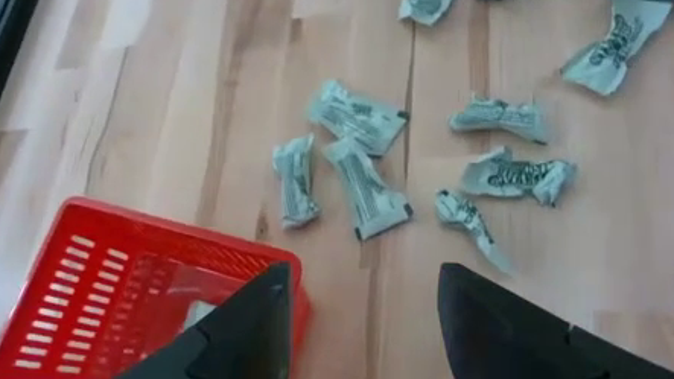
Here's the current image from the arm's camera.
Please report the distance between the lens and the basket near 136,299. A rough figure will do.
0.29 m
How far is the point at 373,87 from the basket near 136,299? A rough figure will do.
0.19 m
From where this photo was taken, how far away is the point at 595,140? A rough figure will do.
0.25 m
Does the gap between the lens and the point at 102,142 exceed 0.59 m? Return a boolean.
False
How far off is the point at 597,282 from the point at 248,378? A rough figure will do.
0.20 m
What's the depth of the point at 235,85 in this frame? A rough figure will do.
0.34 m
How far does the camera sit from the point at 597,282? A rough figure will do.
0.22 m
